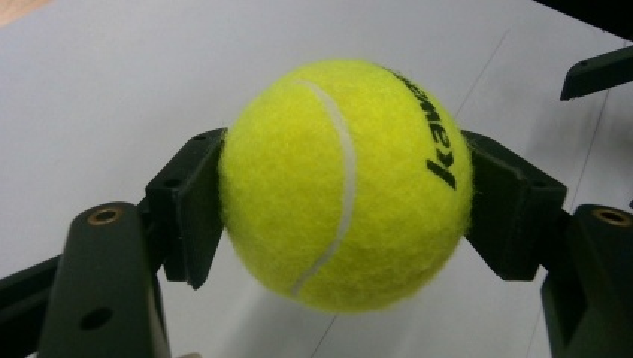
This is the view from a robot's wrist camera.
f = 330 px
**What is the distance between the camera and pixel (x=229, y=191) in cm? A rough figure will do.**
9 centimeters

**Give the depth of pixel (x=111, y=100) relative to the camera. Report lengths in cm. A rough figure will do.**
21 centimeters

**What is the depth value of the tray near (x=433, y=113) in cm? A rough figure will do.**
Not in view

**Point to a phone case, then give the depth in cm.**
Not in view

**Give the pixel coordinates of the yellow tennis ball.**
(x=344, y=182)

